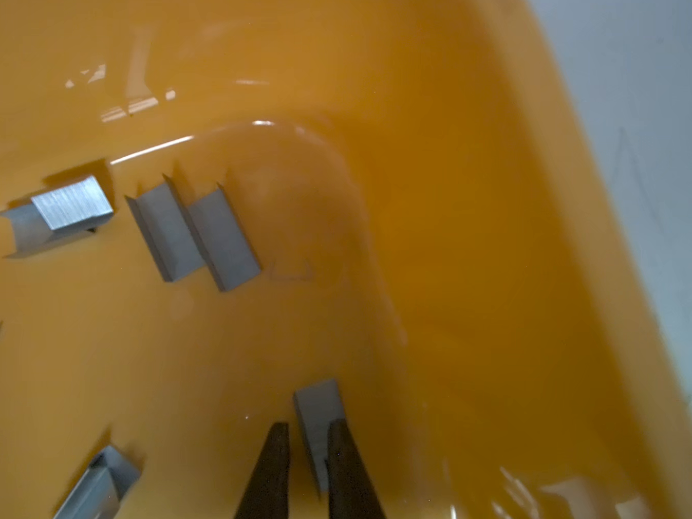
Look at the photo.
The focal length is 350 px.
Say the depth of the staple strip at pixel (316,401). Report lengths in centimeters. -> Maybe 9.9 centimeters.
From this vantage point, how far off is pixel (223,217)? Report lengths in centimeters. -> Somewhere near 9.7 centimeters.
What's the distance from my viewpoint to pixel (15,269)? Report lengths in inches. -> Looks like 3.7 inches.
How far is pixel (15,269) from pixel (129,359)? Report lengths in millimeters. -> They're about 44 millimeters apart.
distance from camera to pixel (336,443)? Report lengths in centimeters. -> Somewhere near 8.6 centimeters.
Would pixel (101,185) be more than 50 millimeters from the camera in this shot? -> yes
